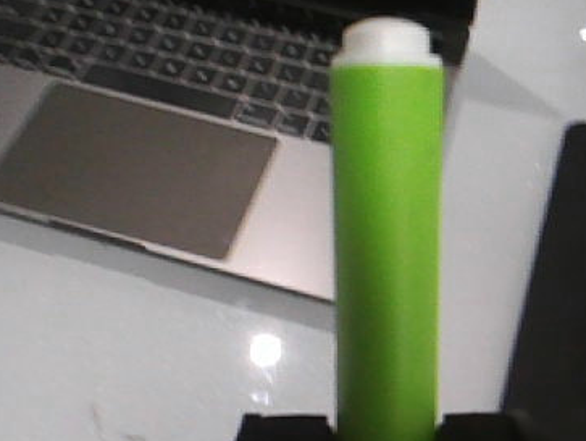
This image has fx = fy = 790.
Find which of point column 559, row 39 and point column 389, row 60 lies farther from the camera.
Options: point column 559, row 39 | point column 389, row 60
point column 559, row 39
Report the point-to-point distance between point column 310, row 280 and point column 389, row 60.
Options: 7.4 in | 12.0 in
12.0 in
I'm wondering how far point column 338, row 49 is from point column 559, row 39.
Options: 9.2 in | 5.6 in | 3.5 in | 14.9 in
5.6 in
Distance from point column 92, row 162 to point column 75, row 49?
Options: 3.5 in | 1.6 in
3.5 in
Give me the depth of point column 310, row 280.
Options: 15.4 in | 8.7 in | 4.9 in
15.4 in
